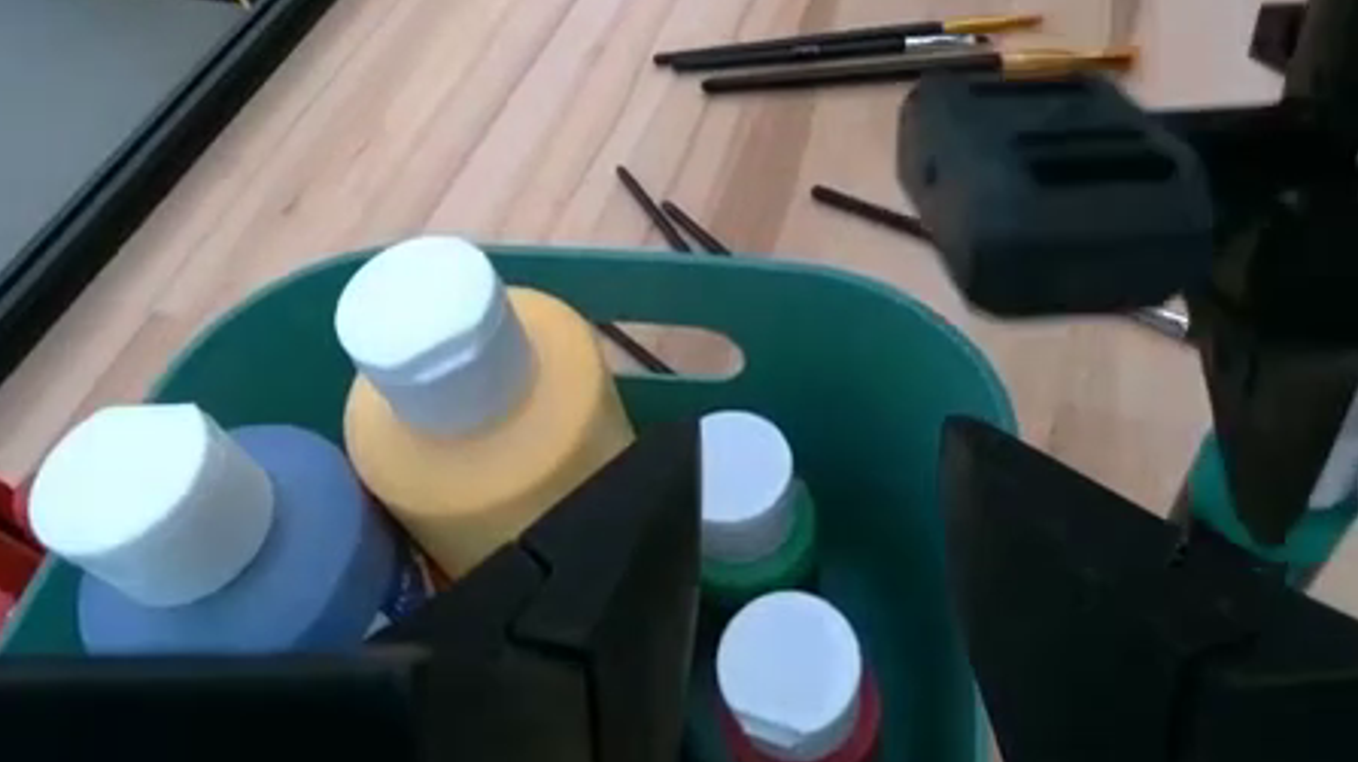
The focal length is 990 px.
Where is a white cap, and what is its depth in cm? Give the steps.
Position in the image: (150, 490)
Endpoints: (60, 441), (252, 557)
Size in pixels = √((252 − 60)² + (557 − 441)²) = 224 px
Actual size ≈ 3.3 cm
Depth = focal length × actual size ÷ size in pixels = 990 × 3.3 ÷ 224 = 14.6 cm
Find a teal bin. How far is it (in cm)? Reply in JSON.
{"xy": [864, 368], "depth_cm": 22.2}
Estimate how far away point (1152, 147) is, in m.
0.133
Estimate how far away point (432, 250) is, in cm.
16.7
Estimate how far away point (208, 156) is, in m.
0.450
